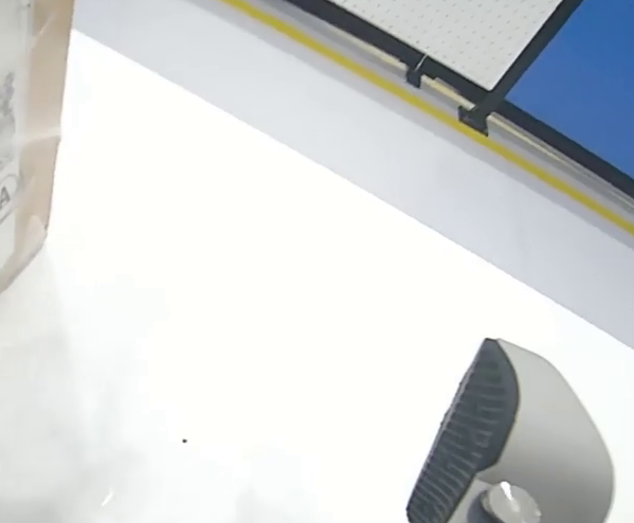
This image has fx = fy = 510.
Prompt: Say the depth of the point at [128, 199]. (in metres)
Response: That's 0.235 metres.

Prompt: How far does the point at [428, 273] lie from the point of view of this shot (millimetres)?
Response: I'd estimate 300 millimetres.

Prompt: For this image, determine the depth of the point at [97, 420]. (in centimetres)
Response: Around 16.3 centimetres.

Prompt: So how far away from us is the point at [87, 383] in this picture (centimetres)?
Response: 17.0 centimetres, roughly.

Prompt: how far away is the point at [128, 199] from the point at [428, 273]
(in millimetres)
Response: The distance is about 167 millimetres.

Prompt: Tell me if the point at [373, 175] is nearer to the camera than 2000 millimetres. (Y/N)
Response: Y

